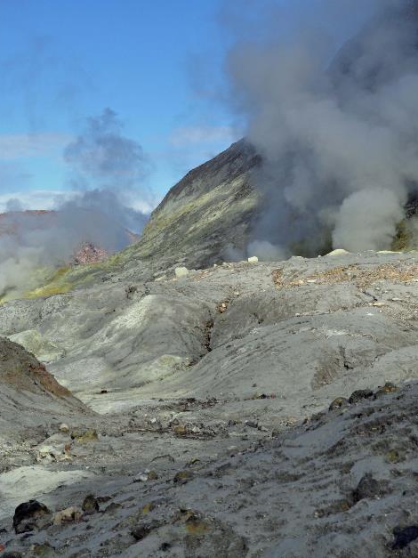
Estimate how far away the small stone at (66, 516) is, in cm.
837.5
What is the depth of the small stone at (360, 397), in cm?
1037.5
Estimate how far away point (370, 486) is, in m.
6.555
